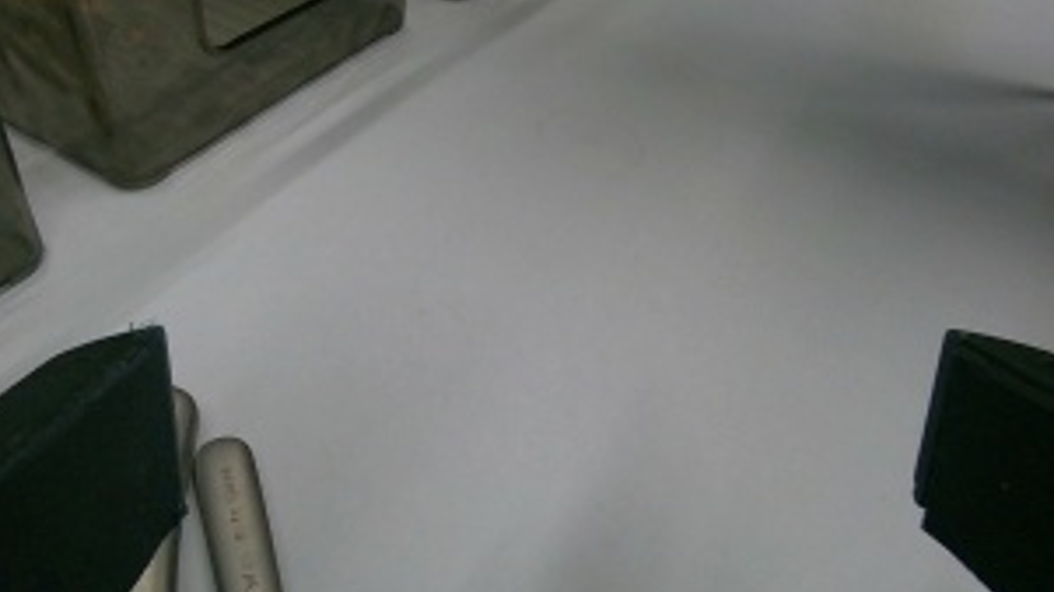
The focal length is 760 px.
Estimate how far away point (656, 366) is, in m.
0.21
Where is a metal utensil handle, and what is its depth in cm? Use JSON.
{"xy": [236, 516], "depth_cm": 16.4}
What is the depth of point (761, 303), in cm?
23.6
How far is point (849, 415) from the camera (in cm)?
21.0
